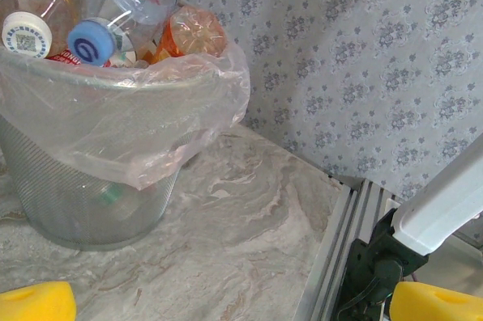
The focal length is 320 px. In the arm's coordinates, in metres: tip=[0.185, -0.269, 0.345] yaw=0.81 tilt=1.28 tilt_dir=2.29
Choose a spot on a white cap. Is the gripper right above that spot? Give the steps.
White cap: pixel (26, 34)
Spot straight below the gripper: below the picture
Offset right in the picture ~ -0.143 m
Offset up in the picture ~ 0.190 m
Picture right, in the arm's axes = (cos(yaw), sin(yaw)) = (cos(0.81), sin(0.81)) = (0.689, 0.724)
Picture up, in the arm's axes = (-sin(yaw), cos(yaw)) = (-0.724, 0.689)
Move = offset right * picture right + offset up * picture up = -0.143 * (0.689, 0.724) + 0.190 * (-0.724, 0.689) = (-0.236, 0.027) m
Goal = tip + move = (0.185, -0.269) + (-0.236, 0.027) = (-0.051, -0.242) m
Distance to move = sqrt((-0.236)**2 + 0.027**2) = 0.238 m
Lined up (within 0.02 m)? 0.238 >= 0.02, so no
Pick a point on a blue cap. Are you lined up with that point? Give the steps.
Blue cap: pixel (91, 43)
Spot straight below the gripper: below the picture
Offset right in the picture ~ -0.105 m
Offset up in the picture ~ 0.208 m
Picture right, in the arm's axes = (cos(yaw), sin(yaw)) = (cos(0.81), sin(0.81)) = (0.689, 0.724)
Picture up, in the arm's axes = (-sin(yaw), cos(yaw)) = (-0.724, 0.689)
Move = offset right * picture right + offset up * picture up = -0.105 * (0.689, 0.724) + 0.208 * (-0.724, 0.689) = (-0.223, 0.067) m
Goal = tip + move = (0.185, -0.269) + (-0.223, 0.067) = (-0.038, -0.202) m
Distance to move = sqrt((-0.223)**2 + 0.067**2) = 0.233 m
Lined up (within 0.02 m)? 0.233 >= 0.02, so no
